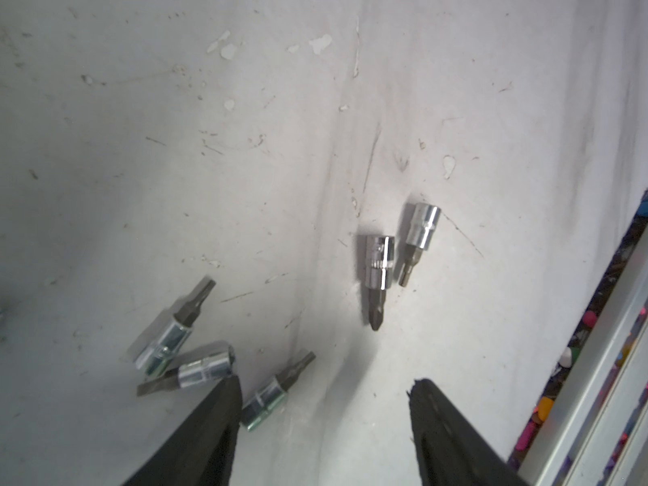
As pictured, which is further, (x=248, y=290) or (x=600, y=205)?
(x=600, y=205)

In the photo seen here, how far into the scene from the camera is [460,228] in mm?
128

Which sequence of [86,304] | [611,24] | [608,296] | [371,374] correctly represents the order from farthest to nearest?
[608,296]
[611,24]
[371,374]
[86,304]

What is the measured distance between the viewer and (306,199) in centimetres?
11.2

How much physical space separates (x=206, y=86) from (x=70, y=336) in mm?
96

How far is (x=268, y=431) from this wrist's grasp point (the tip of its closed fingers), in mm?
38

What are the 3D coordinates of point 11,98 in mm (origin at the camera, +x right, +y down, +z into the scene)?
(-102, -45, 91)

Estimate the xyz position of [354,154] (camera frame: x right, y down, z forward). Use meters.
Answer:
(0.013, -0.035, 0.116)

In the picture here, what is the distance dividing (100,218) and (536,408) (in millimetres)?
238

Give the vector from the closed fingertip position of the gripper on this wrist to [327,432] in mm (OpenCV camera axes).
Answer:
(-1, 27, 22)

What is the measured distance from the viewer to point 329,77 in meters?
0.112

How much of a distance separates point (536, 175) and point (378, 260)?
0.098 meters

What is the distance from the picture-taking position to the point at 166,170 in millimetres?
101

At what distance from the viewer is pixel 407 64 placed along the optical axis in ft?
0.390

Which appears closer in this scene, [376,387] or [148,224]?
[148,224]

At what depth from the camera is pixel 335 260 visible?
0.116 m

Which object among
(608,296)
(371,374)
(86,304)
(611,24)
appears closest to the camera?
(86,304)

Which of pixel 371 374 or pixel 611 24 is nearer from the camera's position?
pixel 371 374

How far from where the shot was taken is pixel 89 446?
10.0cm

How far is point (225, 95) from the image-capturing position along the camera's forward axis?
0.342ft

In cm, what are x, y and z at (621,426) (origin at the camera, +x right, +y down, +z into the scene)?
(17.4, 10.0, 15.7)

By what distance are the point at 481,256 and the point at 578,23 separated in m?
0.126

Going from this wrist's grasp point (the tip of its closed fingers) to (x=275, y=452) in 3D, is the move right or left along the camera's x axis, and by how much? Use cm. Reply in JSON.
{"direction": "left", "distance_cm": 2.2}

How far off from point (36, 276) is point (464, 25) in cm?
19.5

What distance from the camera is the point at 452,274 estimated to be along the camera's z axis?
0.419ft

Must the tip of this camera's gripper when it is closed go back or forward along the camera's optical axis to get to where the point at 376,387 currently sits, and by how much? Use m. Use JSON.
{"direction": "forward", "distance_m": 0.026}

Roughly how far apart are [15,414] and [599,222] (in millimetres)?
267
